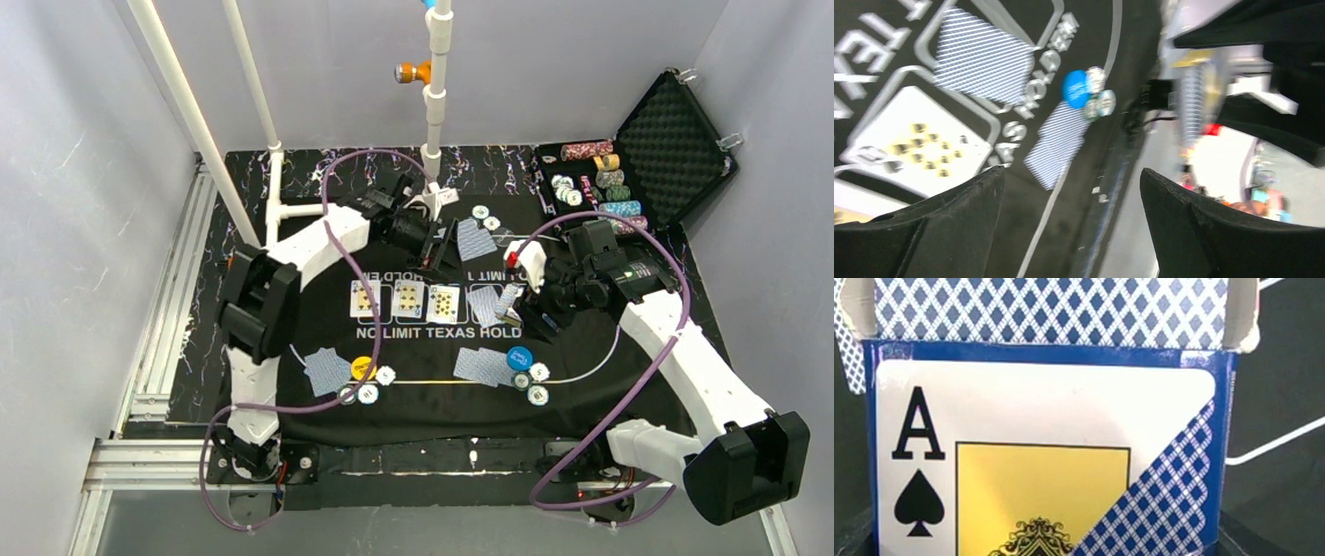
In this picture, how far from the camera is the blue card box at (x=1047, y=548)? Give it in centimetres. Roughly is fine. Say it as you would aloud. Eleven centimetres.
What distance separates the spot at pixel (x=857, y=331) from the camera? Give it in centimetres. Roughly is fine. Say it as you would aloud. Eleven centimetres.
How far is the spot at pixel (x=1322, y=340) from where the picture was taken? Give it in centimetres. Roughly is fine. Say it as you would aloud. Twenty-eight centimetres.
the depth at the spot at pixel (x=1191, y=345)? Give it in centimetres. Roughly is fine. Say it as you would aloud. Eleven centimetres.
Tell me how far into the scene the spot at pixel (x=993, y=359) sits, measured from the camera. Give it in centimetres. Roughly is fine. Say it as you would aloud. Eleven centimetres.
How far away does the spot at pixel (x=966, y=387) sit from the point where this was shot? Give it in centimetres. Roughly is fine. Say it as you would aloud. Eleven centimetres.
